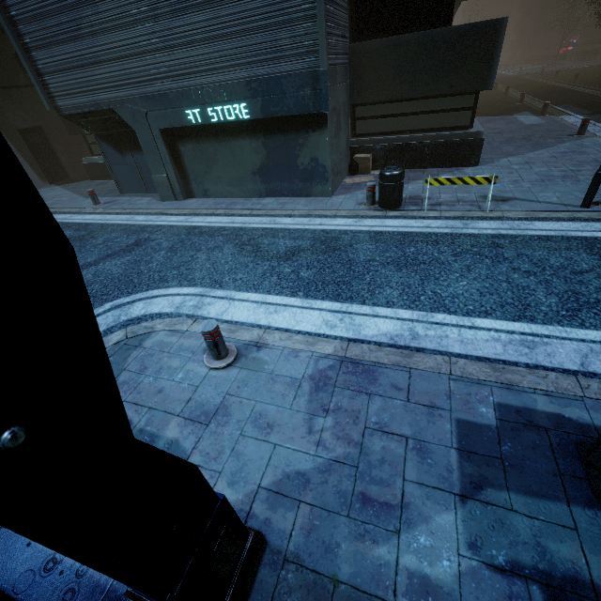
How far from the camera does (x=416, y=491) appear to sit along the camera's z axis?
260cm

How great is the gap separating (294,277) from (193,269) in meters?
2.25

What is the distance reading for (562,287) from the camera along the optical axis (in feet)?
14.8

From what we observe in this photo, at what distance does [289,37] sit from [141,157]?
685cm

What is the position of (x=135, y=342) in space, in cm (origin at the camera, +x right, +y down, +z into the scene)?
(-255, 65, 466)

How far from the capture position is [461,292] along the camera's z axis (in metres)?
4.69

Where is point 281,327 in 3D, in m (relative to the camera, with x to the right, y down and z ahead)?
(-0.29, 0.41, 4.58)

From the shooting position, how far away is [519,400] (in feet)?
10.4

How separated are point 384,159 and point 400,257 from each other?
6021 millimetres

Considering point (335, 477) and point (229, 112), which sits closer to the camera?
point (335, 477)

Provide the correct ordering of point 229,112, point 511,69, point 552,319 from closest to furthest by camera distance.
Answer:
1. point 552,319
2. point 229,112
3. point 511,69

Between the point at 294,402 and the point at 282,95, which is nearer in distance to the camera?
the point at 294,402

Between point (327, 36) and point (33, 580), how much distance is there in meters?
9.88

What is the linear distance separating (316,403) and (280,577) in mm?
1515

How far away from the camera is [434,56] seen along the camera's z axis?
8.31 metres

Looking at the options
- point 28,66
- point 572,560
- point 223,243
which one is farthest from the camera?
point 28,66

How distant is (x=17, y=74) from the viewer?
41.0ft

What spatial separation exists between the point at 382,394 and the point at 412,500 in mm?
1056

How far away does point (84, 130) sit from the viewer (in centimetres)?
1347

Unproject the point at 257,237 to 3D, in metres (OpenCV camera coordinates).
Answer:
(-1.03, -1.53, 7.27)

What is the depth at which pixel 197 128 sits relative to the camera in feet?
29.0

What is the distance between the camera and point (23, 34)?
8.59 m

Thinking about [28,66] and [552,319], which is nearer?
[552,319]
